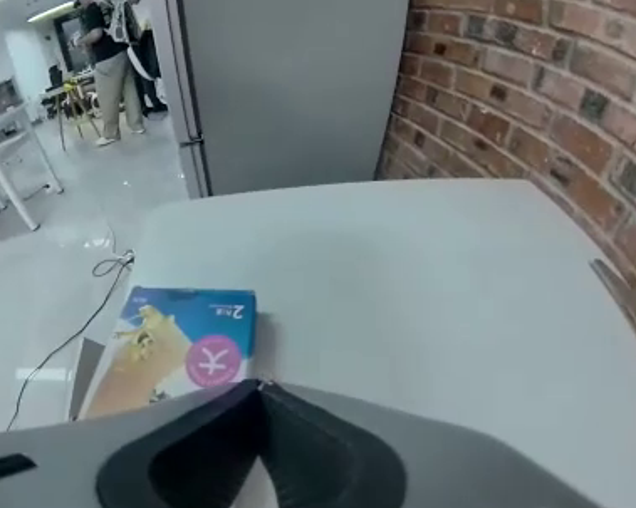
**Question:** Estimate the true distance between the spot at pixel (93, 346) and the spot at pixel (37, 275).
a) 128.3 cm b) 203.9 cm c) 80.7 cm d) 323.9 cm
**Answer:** a

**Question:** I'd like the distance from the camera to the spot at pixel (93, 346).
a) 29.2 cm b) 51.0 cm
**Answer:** a

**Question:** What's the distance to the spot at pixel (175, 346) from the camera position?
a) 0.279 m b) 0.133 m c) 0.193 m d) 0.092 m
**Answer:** b

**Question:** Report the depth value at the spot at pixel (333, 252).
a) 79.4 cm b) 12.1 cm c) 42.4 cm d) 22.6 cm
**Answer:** d

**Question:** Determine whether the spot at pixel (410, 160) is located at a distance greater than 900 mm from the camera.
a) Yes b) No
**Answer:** b

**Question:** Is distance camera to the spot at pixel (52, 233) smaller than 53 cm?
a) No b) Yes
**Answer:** a

